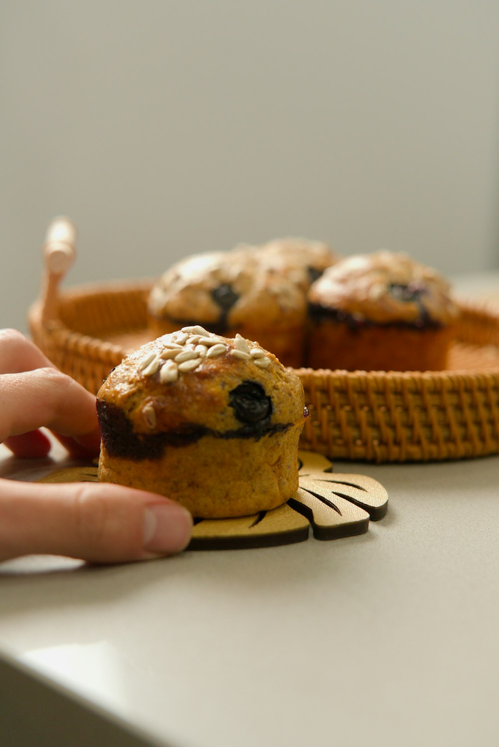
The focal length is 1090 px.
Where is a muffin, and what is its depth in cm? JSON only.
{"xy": [203, 423], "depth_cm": 32.4}
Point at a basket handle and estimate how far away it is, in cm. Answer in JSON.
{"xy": [56, 263], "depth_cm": 47.9}
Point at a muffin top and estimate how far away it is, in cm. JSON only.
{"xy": [197, 391], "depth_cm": 32.4}
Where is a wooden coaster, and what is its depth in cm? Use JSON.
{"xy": [288, 520], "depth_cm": 33.6}
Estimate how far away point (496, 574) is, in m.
0.325
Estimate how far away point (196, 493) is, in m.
0.331
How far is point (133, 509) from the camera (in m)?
0.309
